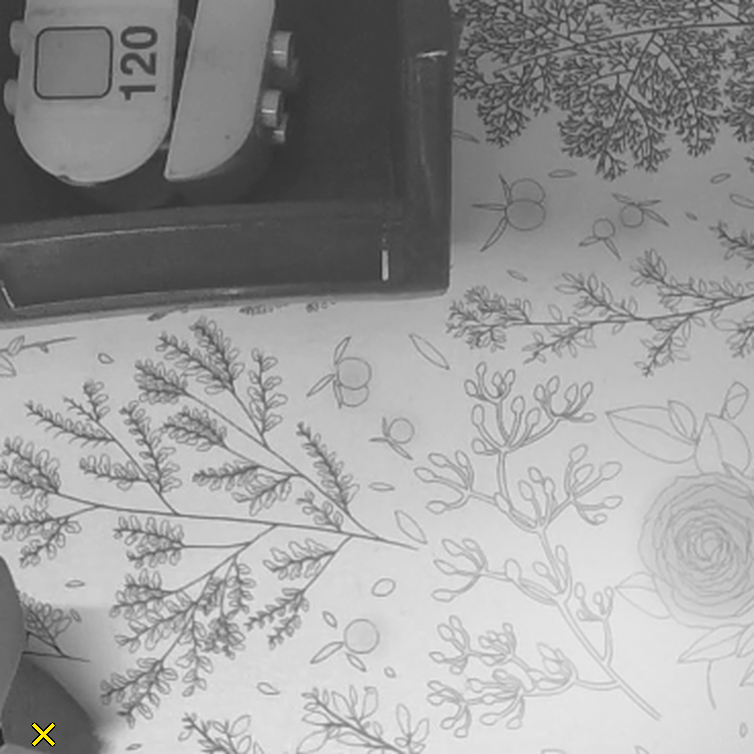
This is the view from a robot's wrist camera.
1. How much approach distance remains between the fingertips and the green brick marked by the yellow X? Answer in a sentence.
I'd say 0.057 meters.
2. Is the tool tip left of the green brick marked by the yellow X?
No
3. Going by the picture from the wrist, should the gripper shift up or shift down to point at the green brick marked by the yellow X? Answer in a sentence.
The answer is down.
